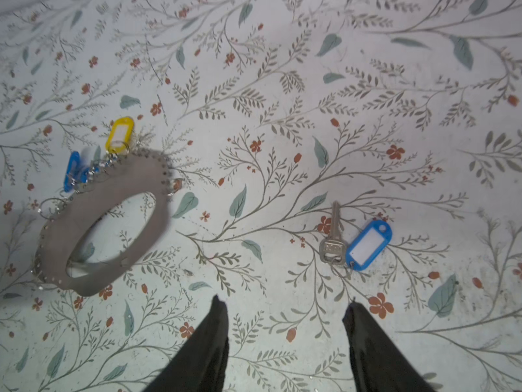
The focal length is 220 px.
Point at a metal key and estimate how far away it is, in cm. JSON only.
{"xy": [334, 247], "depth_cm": 19.7}
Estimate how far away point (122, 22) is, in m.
0.31
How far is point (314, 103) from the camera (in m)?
0.23
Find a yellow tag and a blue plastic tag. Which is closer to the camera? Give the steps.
Yellow tag: pixel (123, 125), depth ≈ 27.4 cm
Blue plastic tag: pixel (373, 240), depth ≈ 19.1 cm
Comparison: 19.1 < 27.4
Answer: blue plastic tag
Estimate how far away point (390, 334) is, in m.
0.18
